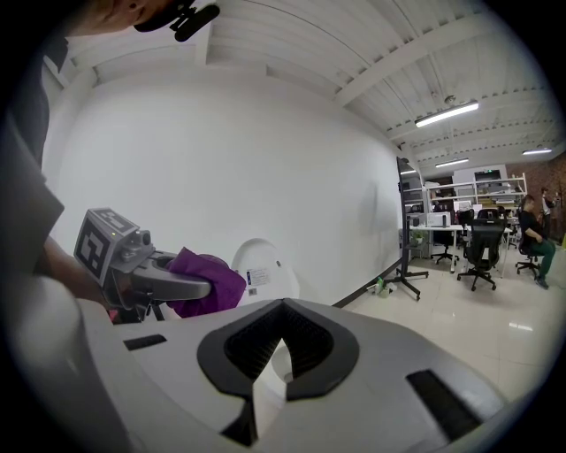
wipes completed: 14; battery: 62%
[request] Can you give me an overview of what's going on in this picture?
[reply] A wide fisheye view shows gripper jaws in the foreground, with another gripper on the left holding a purple cloth near a white oval object with a label on it. Behind them is a large plain white wall. On the right, a bright workspace has desks, black office chairs and a seated person.
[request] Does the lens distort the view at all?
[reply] Yes, it's a fisheye view with curved lines and dark corners.
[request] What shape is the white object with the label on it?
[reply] Rounded, roughly oval
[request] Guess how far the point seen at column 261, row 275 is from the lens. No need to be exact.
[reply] 785 millimeters or so.
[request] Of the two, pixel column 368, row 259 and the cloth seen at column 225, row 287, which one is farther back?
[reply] Pixel column 368, row 259.
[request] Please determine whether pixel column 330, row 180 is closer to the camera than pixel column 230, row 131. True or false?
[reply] false
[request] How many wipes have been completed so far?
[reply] 14 wipes have been completed so far.
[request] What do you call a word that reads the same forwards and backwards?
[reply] A palindrome
